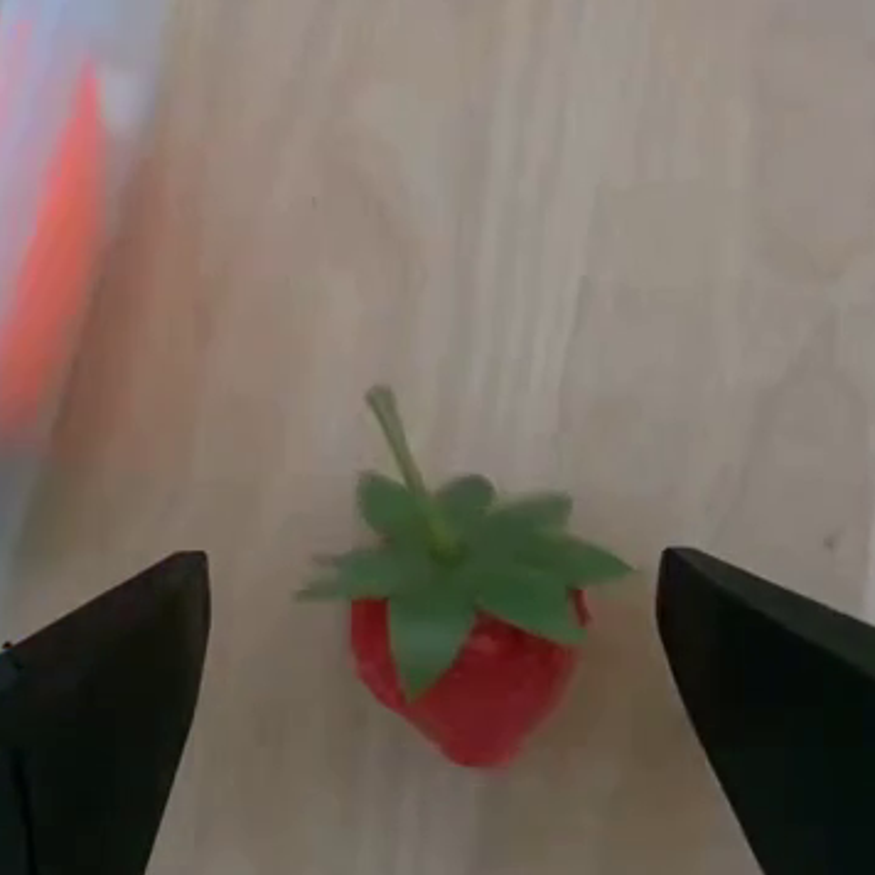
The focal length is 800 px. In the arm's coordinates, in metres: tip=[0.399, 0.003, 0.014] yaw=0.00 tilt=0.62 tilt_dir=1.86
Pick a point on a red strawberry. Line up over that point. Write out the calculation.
Red strawberry: at (468, 642)
Where the gripper would land: (433, 582)
Gap right in the picture ≈ 0.005 m
Gap up in the picture ≈ -0.008 m
Picture right, in the arm's axes = (cos(yaw), sin(yaw)) = (cos(0.00), sin(0.00)) = (1.000, 0.000)
Picture up, in the arm's axes = (-sin(yaw), cos(yaw)) = (0.000, 1.000)
Move = gap right × picture right + gap up × picture up = 0.005 × (1.000, 0.000) + (-0.008) × (0.000, 1.000) = (0.005, -0.008) m
New position = tip + move = (0.399, 0.003) + (0.005, -0.008) = (0.404, -0.005) m
Distance to move = √(0.005² + (-0.008)²) = 0.009 m
Lined up before the move (within 0.02 m)? 0.009 < 0.02, so yes
